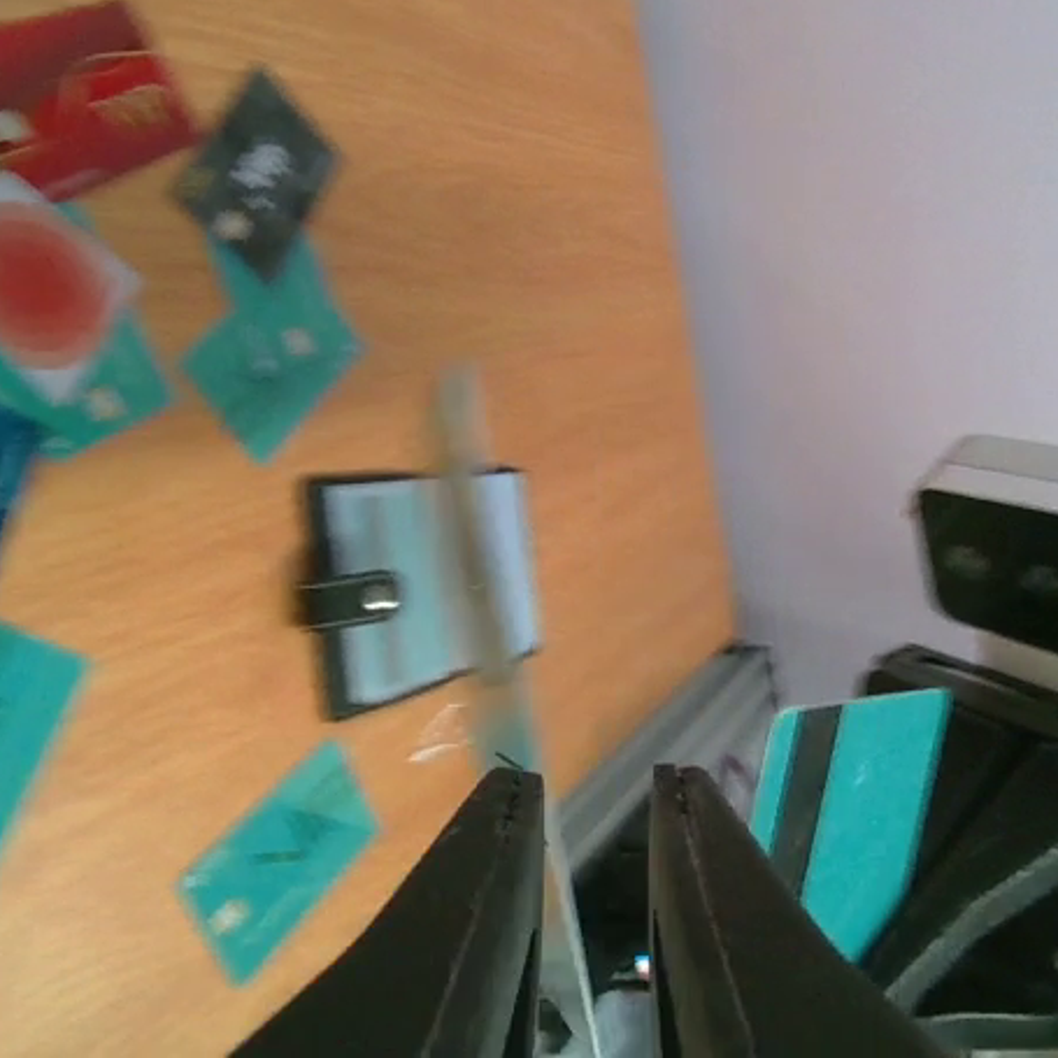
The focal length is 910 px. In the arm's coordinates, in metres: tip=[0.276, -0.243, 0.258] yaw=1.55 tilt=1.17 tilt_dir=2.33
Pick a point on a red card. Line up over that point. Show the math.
Red card: pixel (63, 94)
Spot straight below the gripper: left of the image
Error right in the image ≈ 0.044 m
Error up in the image ≈ 0.219 m
Image right, in the arm's axes = (cos(yaw), sin(yaw)) = (cos(1.55), sin(1.55)) = (0.021, 1.000)
Image up, in the arm's axes = (-sin(yaw), cos(yaw)) = (-1.000, 0.021)
Move = error right * image right + error up * image up = 0.044 * (0.021, 1.000) + 0.219 * (-1.000, 0.021) = (-0.218, 0.049) m
Target = tip + move = (0.276, -0.243) + (-0.218, 0.049) = (0.058, -0.194) m
Distance to move = sqrt((-0.218)^2 + 0.049^2) = 0.223 m
Lined up already (within 0.02 m)? 0.223 >= 0.02, so no
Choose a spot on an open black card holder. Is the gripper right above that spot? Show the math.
Open black card holder: pixel (419, 589)
Spot straight below the gripper: left of the image
Error right in the image ≈ 0.235 m
Error up in the image ≈ 0.073 m
Image right, in the arm's axes = (cos(yaw), sin(yaw)) = (cos(1.55), sin(1.55)) = (0.021, 1.000)
Image up, in the arm's axes = (-sin(yaw), cos(yaw)) = (-1.000, 0.021)
Move = error right * image right + error up * image up = 0.235 * (0.021, 1.000) + 0.073 * (-1.000, 0.021) = (-0.068, 0.237) m
Target = tip + move = (0.276, -0.243) + (-0.068, 0.237) = (0.208, -0.006) m
Distance to move = sqrt((-0.068)^2 + 0.237^2) = 0.247 m
Lined up (within 0.02 m)? 0.247 >= 0.02, so no
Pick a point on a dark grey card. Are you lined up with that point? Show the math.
Dark grey card: pixel (256, 168)
Spot straight below the gripper: left of the image
Error right in the image ≈ 0.124 m
Error up in the image ≈ 0.236 m
Image right, in the arm's axes = (cos(yaw), sin(yaw)) = (cos(1.55), sin(1.55)) = (0.021, 1.000)
Image up, in the arm's axes = (-sin(yaw), cos(yaw)) = (-1.000, 0.021)
Move = error right * image right + error up * image up = 0.124 * (0.021, 1.000) + 0.236 * (-1.000, 0.021) = (-0.233, 0.129) m
Target = tip + move = (0.276, -0.243) + (-0.233, 0.129) = (0.043, -0.114) m
Distance to move = sqrt((-0.233)^2 + 0.129^2) = 0.266 m
Lined up (within 0.02 m)? 0.266 >= 0.02, so no
